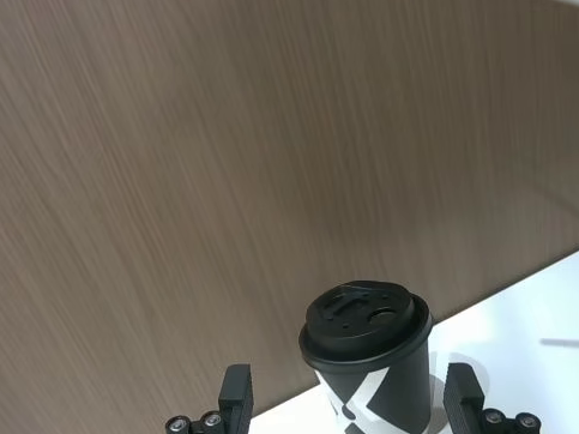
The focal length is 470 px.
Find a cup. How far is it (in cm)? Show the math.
Position in the image: (366, 331)
Opposite edges: (314, 369), (428, 369)
Size in pixels = 428 - 314 = 114 px
Actual size ≈ 7.6 cm
Distance from the camera = focal length * actual size / size in pixels = 470 * 7.6 / 114 = 31.3 cm
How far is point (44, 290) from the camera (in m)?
0.319
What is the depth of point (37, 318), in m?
0.322
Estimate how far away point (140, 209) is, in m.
0.329
